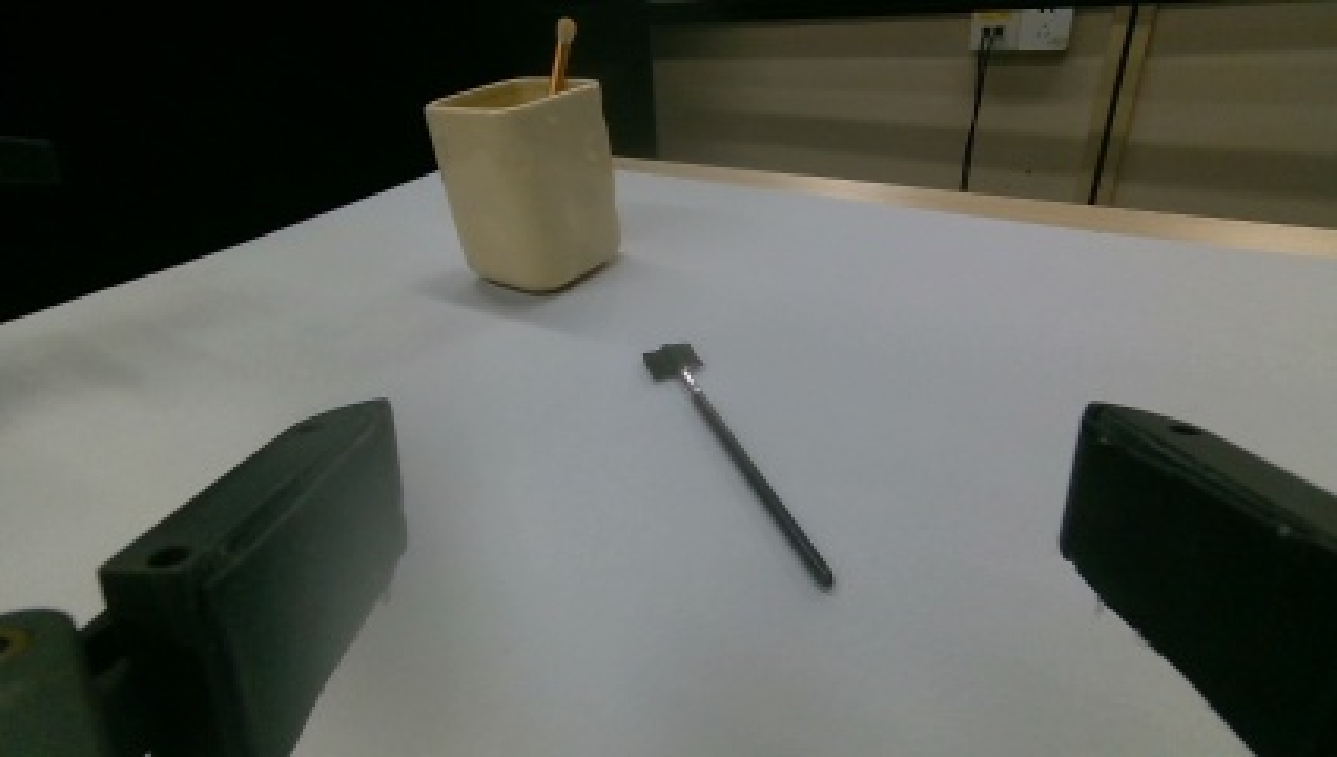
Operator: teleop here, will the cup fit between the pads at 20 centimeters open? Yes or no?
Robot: yes
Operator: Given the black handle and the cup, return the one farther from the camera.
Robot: the cup
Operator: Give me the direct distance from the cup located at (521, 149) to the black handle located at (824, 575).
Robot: approx. 27.1 centimeters
